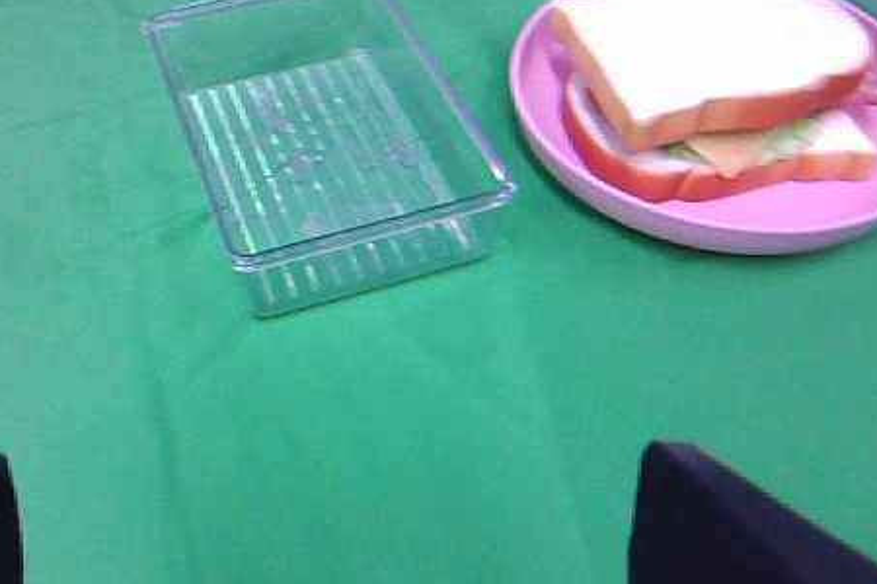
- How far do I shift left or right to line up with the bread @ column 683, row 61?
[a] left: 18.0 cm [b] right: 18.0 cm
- [b] right: 18.0 cm
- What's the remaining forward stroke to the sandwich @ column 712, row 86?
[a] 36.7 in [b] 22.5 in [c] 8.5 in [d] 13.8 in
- [d] 13.8 in
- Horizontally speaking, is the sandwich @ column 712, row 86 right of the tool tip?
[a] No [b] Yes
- [b] Yes
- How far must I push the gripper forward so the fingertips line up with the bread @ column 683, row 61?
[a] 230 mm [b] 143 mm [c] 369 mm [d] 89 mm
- [c] 369 mm
